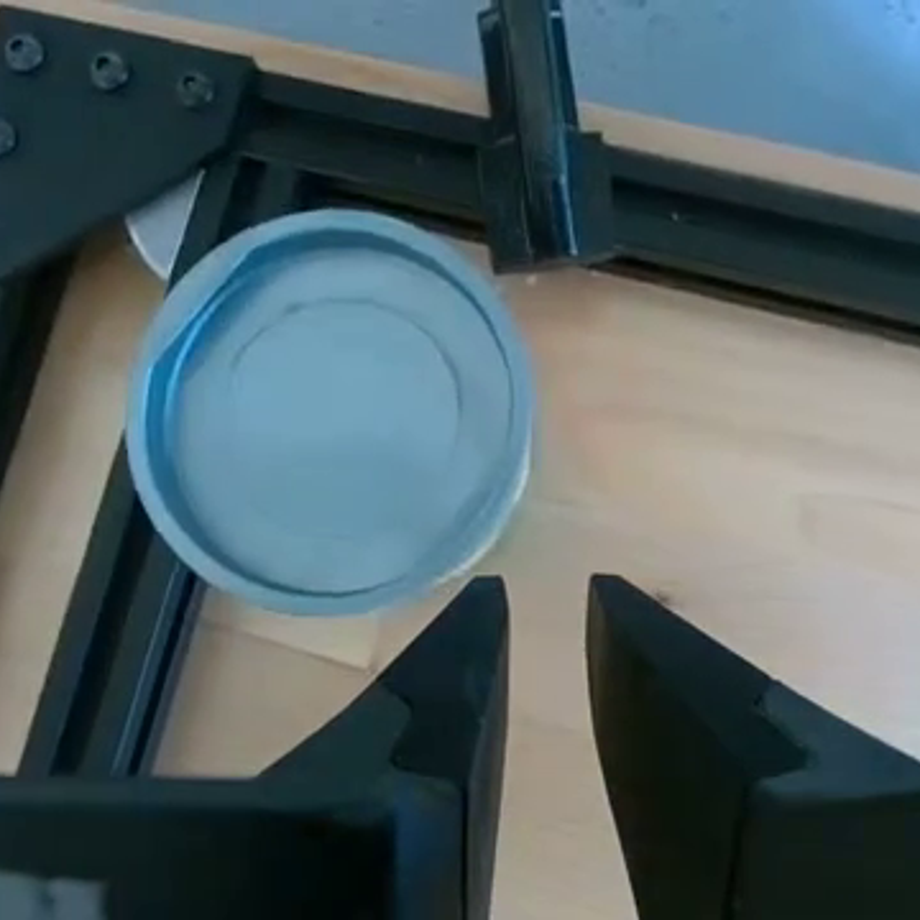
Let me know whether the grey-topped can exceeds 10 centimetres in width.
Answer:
No.
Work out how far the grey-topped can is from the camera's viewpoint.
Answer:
About 13.2 centimetres.
